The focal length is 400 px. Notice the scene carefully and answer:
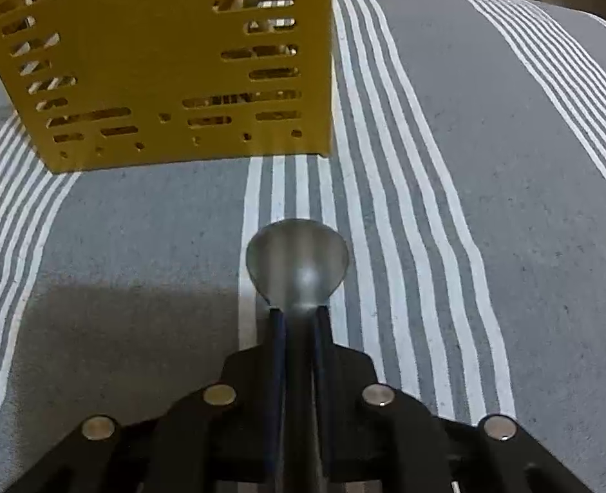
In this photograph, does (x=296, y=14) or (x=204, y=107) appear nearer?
(x=296, y=14)

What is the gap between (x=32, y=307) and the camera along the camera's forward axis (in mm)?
132

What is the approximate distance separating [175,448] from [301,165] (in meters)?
0.132

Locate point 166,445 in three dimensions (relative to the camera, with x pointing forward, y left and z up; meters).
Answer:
(0.065, 0.025, -0.038)

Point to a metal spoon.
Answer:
(297, 258)

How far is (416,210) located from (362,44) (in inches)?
5.64

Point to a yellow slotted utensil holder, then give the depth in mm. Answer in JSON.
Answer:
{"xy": [160, 44], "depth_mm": 129}

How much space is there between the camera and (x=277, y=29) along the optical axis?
131 millimetres

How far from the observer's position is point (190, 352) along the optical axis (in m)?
0.123

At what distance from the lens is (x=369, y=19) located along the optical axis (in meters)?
0.257

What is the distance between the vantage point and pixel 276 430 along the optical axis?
0.076m

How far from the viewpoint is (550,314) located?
4.83 inches

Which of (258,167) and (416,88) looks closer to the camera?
(258,167)

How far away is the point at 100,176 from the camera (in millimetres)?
174

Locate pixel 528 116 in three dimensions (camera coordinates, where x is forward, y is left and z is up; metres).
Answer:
(0.187, -0.127, 0.070)

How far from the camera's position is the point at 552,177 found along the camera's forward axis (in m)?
0.160

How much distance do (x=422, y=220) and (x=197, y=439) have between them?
11.6 centimetres

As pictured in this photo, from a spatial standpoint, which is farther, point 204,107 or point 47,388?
point 204,107

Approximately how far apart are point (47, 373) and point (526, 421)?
0.162 meters
